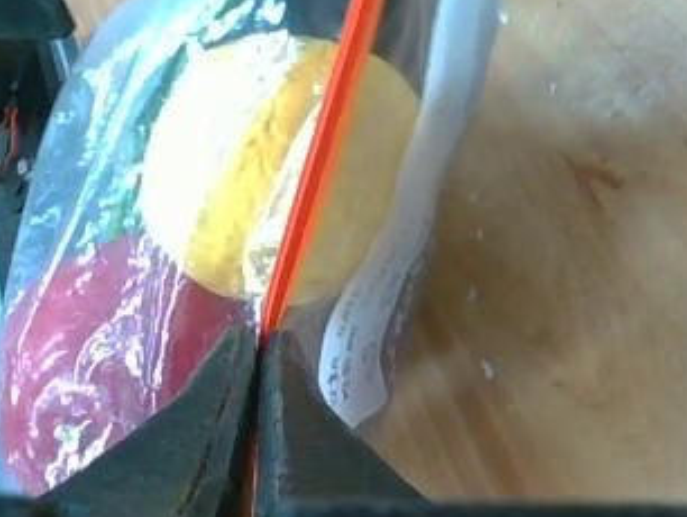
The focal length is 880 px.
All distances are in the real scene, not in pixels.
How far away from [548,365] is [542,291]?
0.024m

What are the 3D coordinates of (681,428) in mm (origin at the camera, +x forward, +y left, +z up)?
(248, -94, -47)

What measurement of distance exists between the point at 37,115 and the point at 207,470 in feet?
1.626

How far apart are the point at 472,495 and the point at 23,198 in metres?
0.359

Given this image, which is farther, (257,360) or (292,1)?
(292,1)

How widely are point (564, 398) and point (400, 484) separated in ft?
0.663

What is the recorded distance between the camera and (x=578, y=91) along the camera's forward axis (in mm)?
288

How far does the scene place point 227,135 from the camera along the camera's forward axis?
0.163 meters

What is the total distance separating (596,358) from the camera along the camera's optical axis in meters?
0.269

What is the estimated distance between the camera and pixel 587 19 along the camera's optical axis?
0.953ft

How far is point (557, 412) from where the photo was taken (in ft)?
0.899

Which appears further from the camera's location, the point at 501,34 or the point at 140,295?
the point at 501,34

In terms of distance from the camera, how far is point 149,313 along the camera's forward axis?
0.557ft

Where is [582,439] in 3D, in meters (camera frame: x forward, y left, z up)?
(0.268, -0.072, -0.054)

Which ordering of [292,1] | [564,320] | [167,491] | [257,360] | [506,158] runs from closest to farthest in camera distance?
1. [167,491]
2. [257,360]
3. [292,1]
4. [564,320]
5. [506,158]

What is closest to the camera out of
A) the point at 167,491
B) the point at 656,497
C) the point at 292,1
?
the point at 167,491

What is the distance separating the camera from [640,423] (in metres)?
0.256

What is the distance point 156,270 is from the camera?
0.171 metres

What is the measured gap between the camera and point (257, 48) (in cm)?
16.2

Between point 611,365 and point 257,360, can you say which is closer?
point 257,360

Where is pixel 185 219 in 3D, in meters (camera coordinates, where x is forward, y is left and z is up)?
(0.167, 0.031, 0.008)

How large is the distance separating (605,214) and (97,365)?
0.168 meters

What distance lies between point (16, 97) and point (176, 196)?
0.432 meters
